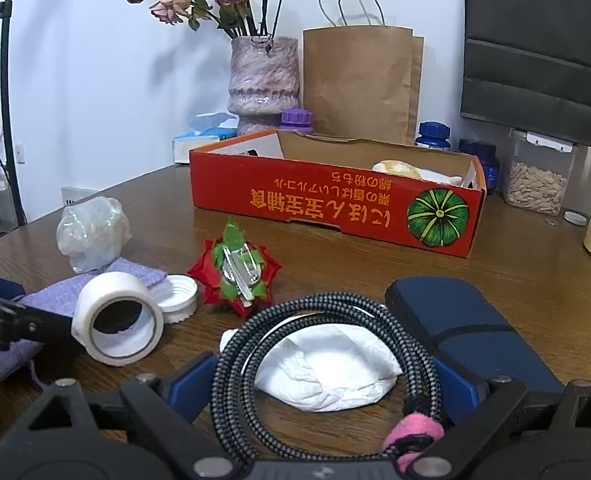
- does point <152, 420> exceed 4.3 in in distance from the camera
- nope
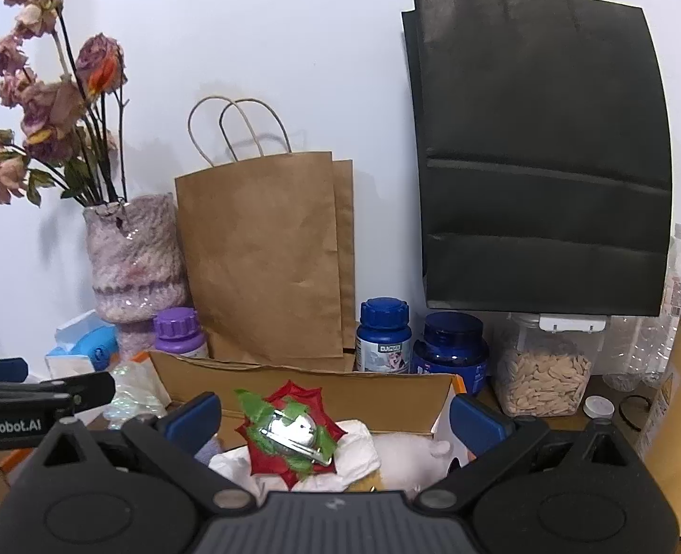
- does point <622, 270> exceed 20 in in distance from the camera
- nope
